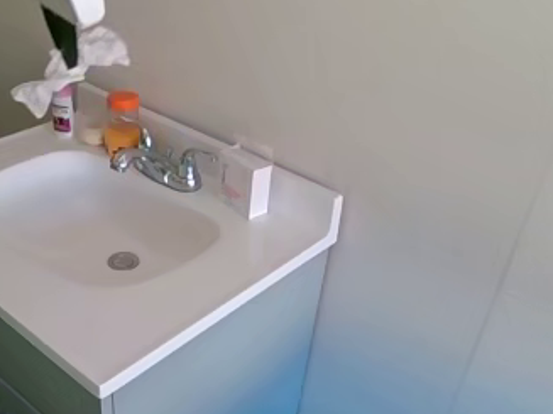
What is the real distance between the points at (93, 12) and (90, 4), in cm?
1.1
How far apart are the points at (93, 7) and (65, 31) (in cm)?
10.2
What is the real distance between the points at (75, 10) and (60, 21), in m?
0.093
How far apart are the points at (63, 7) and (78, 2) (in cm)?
4.9
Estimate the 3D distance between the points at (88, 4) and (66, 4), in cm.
3.5
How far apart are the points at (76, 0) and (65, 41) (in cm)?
12.4
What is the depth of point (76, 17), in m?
0.798
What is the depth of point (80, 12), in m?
0.786
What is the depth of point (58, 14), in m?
0.864
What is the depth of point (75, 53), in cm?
91.7
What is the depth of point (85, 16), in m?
0.792
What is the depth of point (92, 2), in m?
0.788
